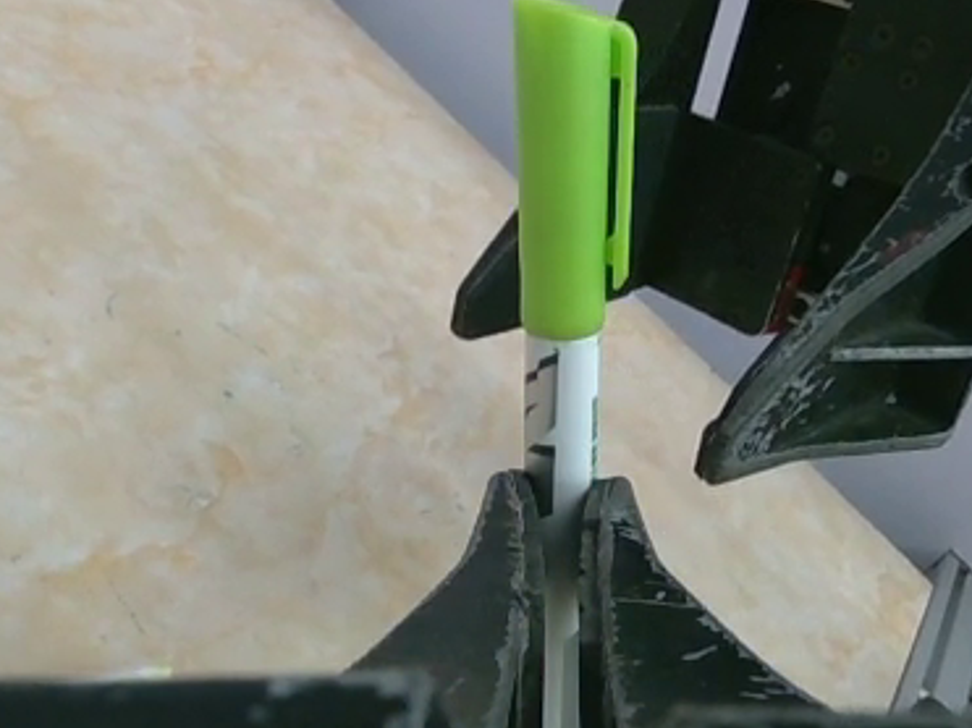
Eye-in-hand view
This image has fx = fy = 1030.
<question>Jaw opening for the green cap at (577, 53) (m)?</question>
<answer>0.013 metres</answer>
<question>Depth reading at the slim white pen barrel at (564, 367) (m)?</question>
<answer>That's 0.131 metres.</answer>
<question>Okay, and how long is the green cap at (577, 53) (m)?</question>
<answer>Around 0.040 metres, longest side.</answer>
<question>The green cap at (577, 53) — depth (m)?</question>
<answer>Its depth is about 0.115 metres.</answer>
